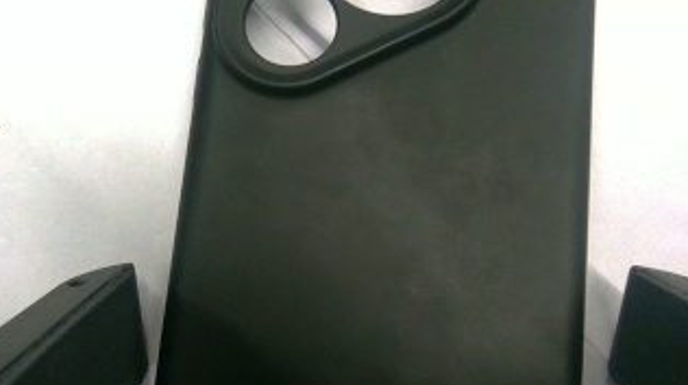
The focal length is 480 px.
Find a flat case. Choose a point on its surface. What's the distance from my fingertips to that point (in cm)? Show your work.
Where the fingertips would meet: at (369, 286), depth ≈ 11.2 cm
Flat case: at (373, 281), depth ≈ 8.6 cm
Ahead = object depth − fingertip depth = 8.6 − 11.2 = -2.6 cm
Right of the fingertips ≈ -0.1 cm
Down from the fingertips ≈ -0.2 cm
Distance = √(ahead² + right² + down²) = √((-2.6)² + (-0.1)² + (-0.2)²) = 2.6 cm
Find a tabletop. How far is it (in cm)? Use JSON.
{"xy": [1, 138], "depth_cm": 10.1}
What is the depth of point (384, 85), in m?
0.089
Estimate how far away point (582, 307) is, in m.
0.087
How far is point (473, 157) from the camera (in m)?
0.088
